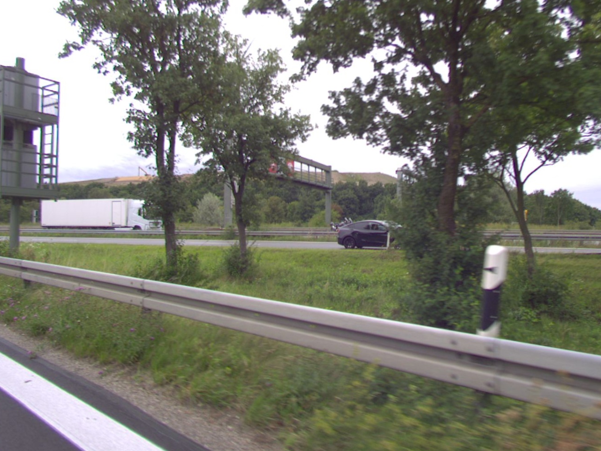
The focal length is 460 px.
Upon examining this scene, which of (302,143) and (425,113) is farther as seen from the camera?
(302,143)

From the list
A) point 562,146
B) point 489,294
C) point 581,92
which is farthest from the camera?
point 489,294

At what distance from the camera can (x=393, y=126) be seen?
6.91 meters

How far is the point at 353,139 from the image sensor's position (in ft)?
24.8

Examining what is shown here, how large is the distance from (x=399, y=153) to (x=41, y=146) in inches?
442

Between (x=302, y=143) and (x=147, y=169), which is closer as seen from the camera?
(x=147, y=169)

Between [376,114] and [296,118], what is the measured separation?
512 inches

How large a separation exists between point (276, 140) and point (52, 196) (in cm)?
820

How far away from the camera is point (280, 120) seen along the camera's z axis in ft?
62.0

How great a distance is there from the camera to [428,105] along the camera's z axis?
6.00m

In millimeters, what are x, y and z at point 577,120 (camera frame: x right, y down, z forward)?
(4480, -1642, 7088)

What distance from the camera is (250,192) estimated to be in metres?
18.8

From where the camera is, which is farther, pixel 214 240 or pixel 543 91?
pixel 214 240

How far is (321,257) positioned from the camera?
73.9ft

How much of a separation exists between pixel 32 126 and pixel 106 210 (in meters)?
41.5

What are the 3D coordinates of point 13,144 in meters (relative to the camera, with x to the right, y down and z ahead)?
(-7.80, -2.16, 13.19)

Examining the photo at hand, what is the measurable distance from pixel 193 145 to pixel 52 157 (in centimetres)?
580

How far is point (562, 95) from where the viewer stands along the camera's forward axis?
551 centimetres

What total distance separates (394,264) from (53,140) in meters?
13.9

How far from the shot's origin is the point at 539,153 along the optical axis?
14.0m

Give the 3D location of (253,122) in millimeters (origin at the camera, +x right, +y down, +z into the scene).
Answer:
(-1697, -3684, 16933)

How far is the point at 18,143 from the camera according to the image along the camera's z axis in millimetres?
13271

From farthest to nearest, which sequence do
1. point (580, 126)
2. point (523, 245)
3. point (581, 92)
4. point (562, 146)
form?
point (523, 245) → point (562, 146) → point (580, 126) → point (581, 92)
